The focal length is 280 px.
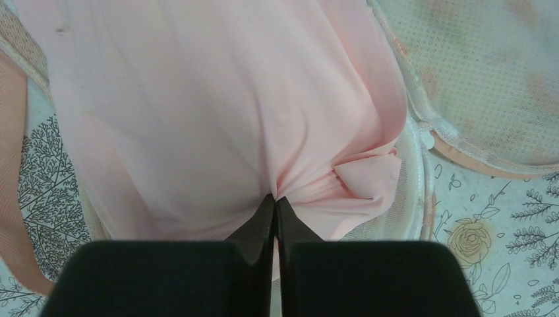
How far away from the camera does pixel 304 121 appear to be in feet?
0.452

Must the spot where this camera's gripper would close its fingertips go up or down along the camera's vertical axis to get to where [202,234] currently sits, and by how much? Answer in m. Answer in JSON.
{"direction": "down", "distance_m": 0.020}

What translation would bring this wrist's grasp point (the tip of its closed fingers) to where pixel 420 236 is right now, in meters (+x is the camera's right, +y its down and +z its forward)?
(0.083, 0.025, 0.014)

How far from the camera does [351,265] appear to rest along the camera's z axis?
1.30 inches

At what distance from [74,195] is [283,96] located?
0.432 ft

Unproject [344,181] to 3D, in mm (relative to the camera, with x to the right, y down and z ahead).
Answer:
(32, 10, 142)

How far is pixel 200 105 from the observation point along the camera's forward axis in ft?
0.455

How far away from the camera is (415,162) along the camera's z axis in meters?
0.145

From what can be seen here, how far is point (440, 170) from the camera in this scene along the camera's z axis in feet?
0.555

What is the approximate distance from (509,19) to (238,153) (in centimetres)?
17.9

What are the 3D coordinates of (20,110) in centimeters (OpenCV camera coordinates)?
(-14.5, -2.8, 15.6)

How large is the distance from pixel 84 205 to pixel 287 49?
0.138 metres

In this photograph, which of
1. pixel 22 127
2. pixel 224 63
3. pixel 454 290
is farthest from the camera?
pixel 22 127

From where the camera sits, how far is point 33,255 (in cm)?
16.0

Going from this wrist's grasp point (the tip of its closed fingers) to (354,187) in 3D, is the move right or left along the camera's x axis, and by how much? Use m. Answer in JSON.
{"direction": "right", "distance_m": 0.039}

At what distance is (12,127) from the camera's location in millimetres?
155

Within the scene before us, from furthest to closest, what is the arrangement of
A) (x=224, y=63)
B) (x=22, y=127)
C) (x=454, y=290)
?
(x=22, y=127)
(x=224, y=63)
(x=454, y=290)

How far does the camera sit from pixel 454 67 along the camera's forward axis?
0.167m

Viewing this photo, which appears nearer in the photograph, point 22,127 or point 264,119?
point 264,119

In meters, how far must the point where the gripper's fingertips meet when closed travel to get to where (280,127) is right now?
0.037

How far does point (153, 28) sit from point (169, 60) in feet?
0.056

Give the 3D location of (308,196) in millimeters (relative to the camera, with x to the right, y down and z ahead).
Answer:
(14, 18, 143)

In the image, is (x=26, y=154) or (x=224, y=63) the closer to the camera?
(x=224, y=63)

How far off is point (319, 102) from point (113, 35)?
0.347ft

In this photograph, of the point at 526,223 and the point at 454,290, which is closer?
the point at 454,290

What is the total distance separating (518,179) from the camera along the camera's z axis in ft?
0.561

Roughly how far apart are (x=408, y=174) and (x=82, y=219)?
0.596 ft
